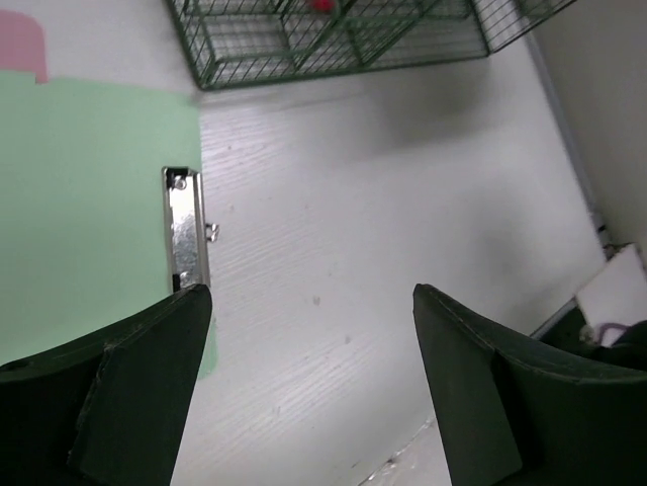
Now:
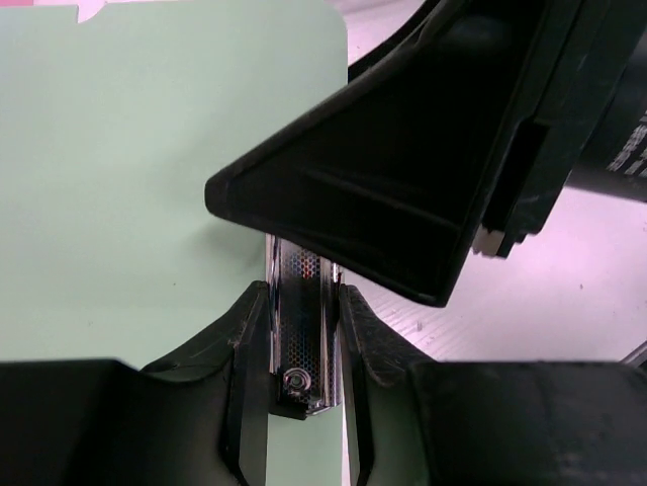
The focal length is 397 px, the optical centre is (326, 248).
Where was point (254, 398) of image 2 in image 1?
on the gripper
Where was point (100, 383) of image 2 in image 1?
on the gripper
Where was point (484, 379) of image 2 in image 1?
on the gripper
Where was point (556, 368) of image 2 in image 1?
on the gripper
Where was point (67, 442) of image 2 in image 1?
on the gripper
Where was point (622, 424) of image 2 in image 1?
on the gripper
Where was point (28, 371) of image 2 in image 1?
on the gripper
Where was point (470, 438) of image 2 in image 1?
on the gripper
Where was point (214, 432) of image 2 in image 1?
on the gripper
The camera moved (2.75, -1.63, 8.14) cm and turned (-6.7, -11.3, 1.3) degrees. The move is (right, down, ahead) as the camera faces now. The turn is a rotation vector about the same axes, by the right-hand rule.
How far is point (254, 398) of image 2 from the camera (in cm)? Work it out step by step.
Match in image 1: it moves with the camera, so can't triangulate
Depth ≈ 9.0 cm
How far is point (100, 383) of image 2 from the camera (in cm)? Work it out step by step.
Match in image 1: it moves with the camera, so can't triangulate
Depth ≈ 3.5 cm
